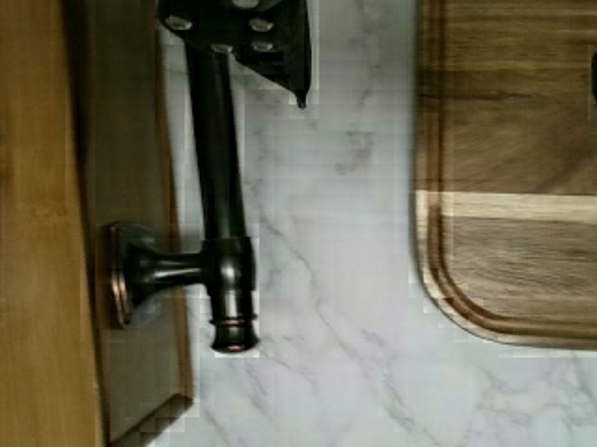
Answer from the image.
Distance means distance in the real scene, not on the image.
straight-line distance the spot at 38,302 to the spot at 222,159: 4 in
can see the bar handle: yes
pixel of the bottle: not visible
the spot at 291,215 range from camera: 14 in
